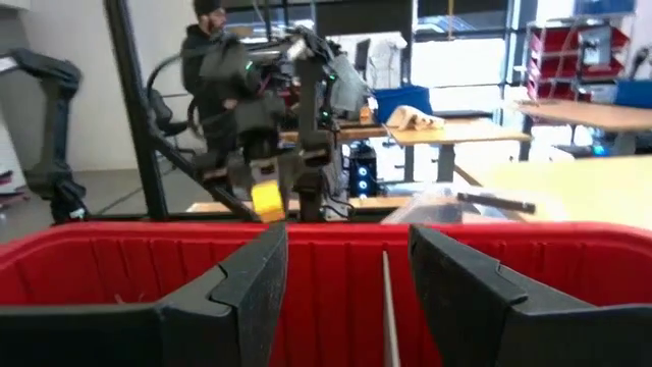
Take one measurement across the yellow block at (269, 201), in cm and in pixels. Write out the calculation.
True size ≈ 3.4 cm
Edge pixels: (254, 204), (282, 199)
Apparent size = √((282 − 254)² + (204 − 199)²) = 28 px
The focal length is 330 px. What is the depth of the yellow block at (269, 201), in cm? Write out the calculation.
Distance from the camera = focal length × true size / apparent size = 330 × 3.4 / 28 = 40.1 cm
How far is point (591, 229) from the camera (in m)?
0.269
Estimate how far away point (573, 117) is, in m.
2.335
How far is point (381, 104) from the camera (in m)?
2.399
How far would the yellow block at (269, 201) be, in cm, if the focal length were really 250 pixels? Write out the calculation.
Distance from the camera = focal length × true size / apparent size = 250 × 3.4 / 28 = 30.4 cm
